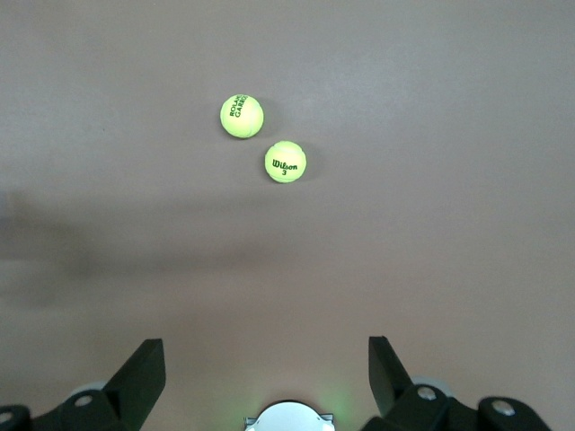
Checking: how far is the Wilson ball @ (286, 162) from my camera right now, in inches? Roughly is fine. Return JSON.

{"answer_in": 22}

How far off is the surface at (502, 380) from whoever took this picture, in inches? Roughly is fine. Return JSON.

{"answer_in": 28}

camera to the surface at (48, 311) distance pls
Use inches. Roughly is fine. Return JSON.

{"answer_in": 26}

